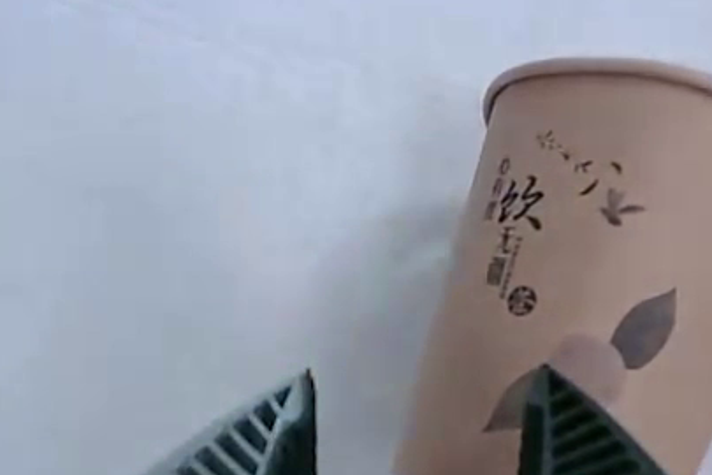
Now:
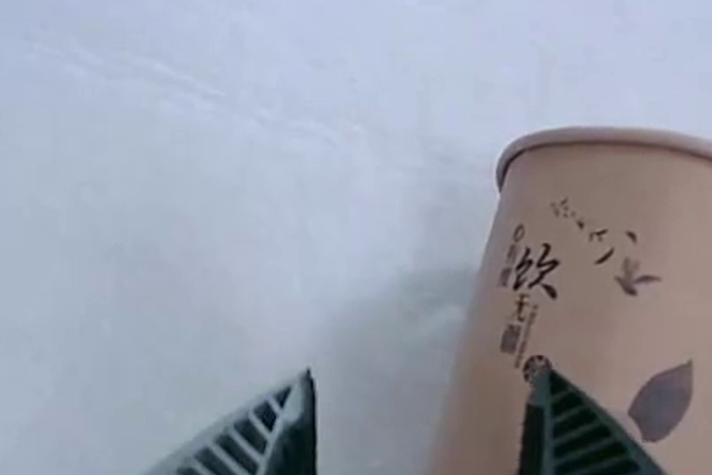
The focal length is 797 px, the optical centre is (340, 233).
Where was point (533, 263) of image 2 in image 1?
[518, 195]
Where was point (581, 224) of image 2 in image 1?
[566, 156]
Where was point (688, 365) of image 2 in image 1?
[671, 293]
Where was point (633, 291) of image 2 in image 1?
[618, 221]
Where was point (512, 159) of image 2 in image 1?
[498, 92]
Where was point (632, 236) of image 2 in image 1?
[617, 167]
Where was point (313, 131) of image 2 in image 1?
[299, 68]
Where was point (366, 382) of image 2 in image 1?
[353, 318]
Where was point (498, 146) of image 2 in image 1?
[485, 80]
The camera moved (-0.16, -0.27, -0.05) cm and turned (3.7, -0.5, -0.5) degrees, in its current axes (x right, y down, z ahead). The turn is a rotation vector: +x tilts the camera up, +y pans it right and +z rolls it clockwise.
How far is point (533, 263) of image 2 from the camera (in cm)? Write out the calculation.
In image 1: (518, 195)
Lens distortion: small
Without the rotation = (518, 195) rotated by (-3.7, 0.5, 0.5) degrees = (525, 248)
Shift in y = 248 - 263 = -15 px
Pixels from centre = 248 - 233 = 15 px
Depth = (focal length * move down - pixels from centre * move ahead) / shift = (797 * (-0.27) - 15 * (-0.05)) / (-15) = (-215.19 - (-0.75)) / (-15) = -214.44 / (-15) = 14.3 cm
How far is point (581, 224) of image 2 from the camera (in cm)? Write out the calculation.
In image 1: (566, 156)
Lens distortion: small
Without the rotation = (566, 156) rotated by (-3.7, 0.5, 0.5) degrees = (573, 210)
Shift in y = 210 - 224 = -14 px
Pixels from centre = 210 - 233 = -23 px
Depth = (focal length * move down - pixels from centre * move ahead) / shift = (797 * (-0.27) - (-23) * (-0.05)) / (-14) = (-215.19 - 1.15) / (-14) = -216.34 / (-14) = 15.5 cm
